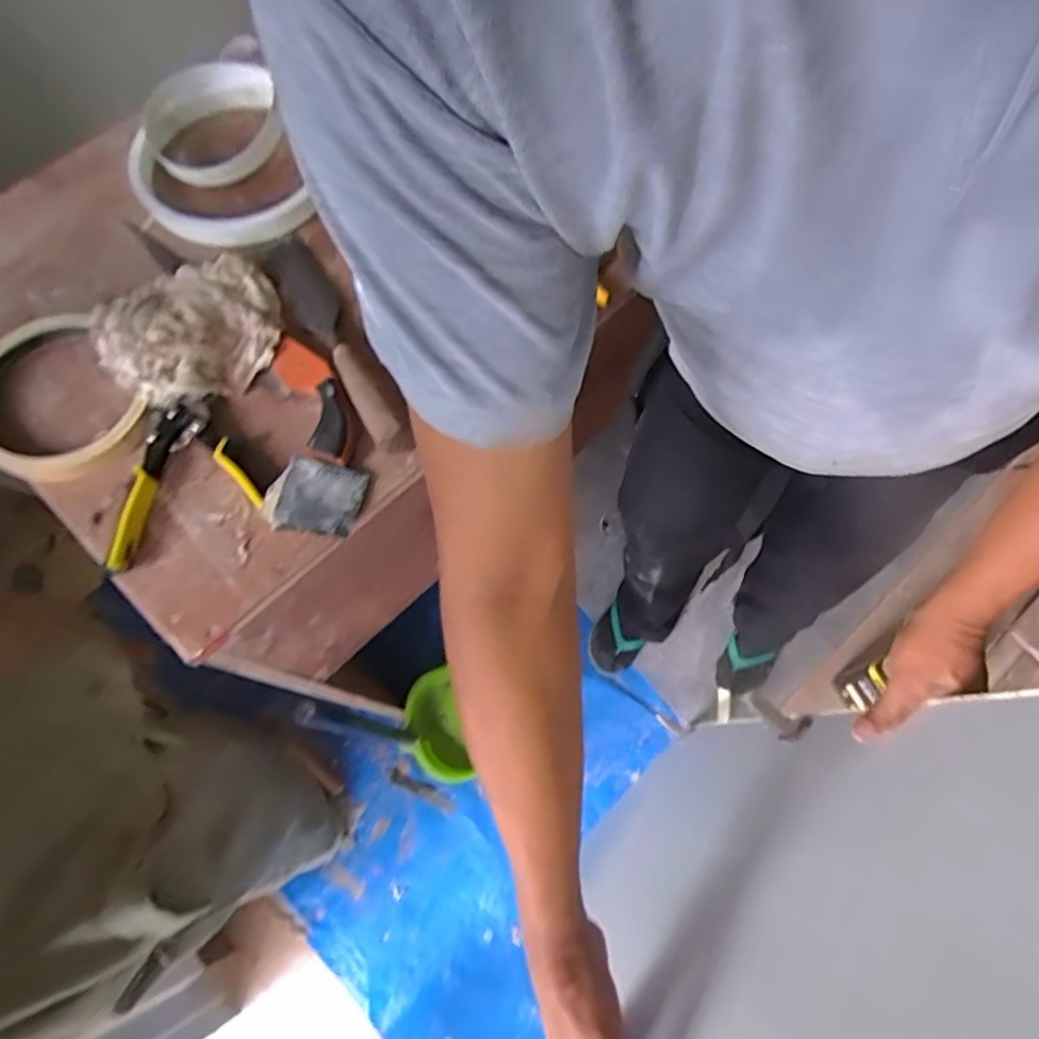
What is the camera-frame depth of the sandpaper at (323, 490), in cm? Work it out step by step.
Edges: (268, 488), (360, 515)
True span parallel to the image plane: about 9.3 cm
Apparent span = sqrt((360 - 268)^2 + (515 - 488)^2) = 96 px
Focal length: about 610 px
Distance from the camera = focal length * true span / apparent span = 610 * 9.3 / 96 = 59.1 cm
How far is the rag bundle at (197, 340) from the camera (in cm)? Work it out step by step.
Edges: (104, 369), (276, 289)
True span parallel to the image plane: about 19.7 cm
Apparent span = sqrt((276 - 104)^2 + (369 - 289)^2) = 190 px
Distance from the camera = focal length * true span / apparent span = 610 * 19.7 / 190 = 63.2 cm
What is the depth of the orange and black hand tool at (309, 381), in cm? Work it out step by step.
Edges: (284, 333), (349, 465)
True span parallel to the image plane: about 14.9 cm
Apparent span = sqrt((349 - 284)^2 + (465 - 333)^2) = 147 px
Distance from the camera = focal length * true span / apparent span = 610 * 14.9 / 147 = 61.8 cm
